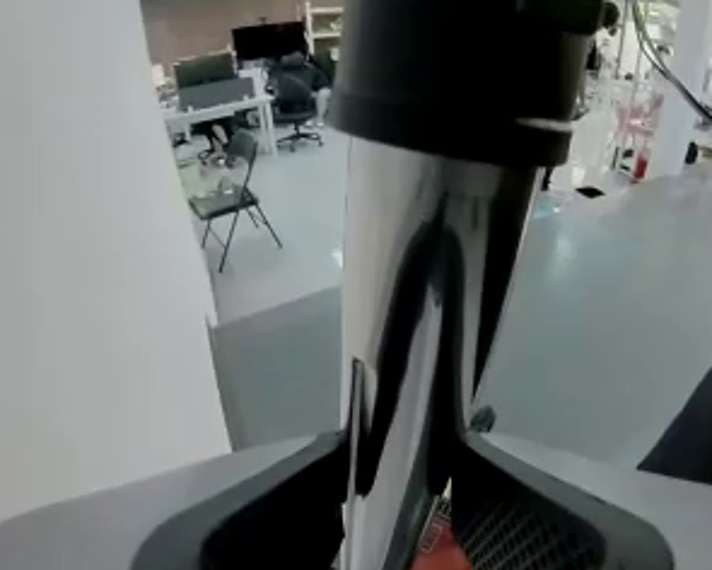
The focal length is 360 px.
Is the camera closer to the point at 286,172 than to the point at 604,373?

no

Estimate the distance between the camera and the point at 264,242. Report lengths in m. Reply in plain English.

The depth is 2.68 m.

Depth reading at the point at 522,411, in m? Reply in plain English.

1.06 m or so.

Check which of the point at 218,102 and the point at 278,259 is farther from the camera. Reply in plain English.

The point at 218,102.

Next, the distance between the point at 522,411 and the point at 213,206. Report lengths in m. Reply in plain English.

It comes to 2.04 m.

